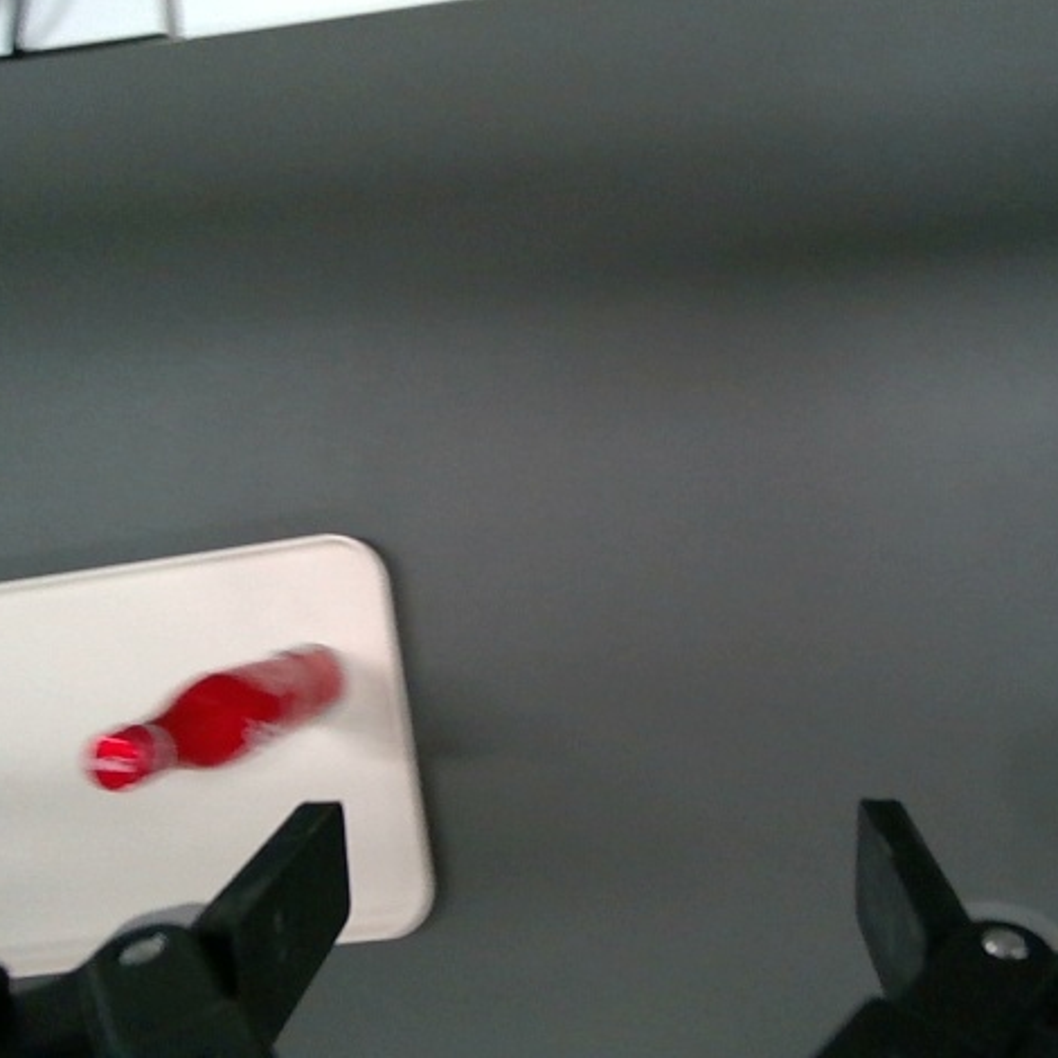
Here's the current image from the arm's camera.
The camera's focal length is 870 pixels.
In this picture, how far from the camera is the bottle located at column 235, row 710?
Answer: It's 43.8 cm away.
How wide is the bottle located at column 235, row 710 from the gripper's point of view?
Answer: Roughly 4.2 cm.
